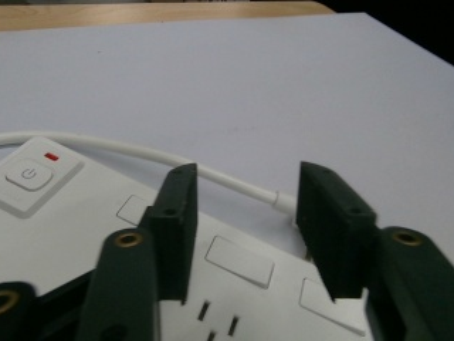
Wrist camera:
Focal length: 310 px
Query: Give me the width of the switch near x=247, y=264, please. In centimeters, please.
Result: 1.2 centimeters
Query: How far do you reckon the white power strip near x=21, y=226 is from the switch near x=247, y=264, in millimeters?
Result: 95 millimeters
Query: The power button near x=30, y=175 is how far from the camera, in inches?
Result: 5.4 inches
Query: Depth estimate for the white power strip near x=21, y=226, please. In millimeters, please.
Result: 125 millimeters
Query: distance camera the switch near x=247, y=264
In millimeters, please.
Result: 134 millimeters
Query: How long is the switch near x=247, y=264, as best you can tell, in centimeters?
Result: 2.8 centimeters
